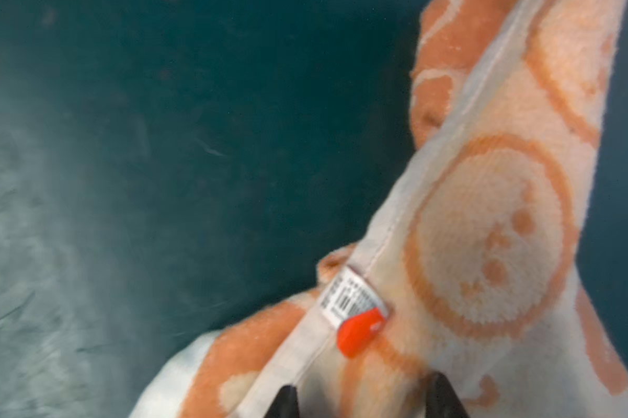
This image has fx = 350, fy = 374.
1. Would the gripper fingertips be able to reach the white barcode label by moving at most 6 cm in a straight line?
Yes.
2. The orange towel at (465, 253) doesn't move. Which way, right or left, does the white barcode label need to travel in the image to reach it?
Right.
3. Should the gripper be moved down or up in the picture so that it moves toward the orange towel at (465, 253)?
Up.
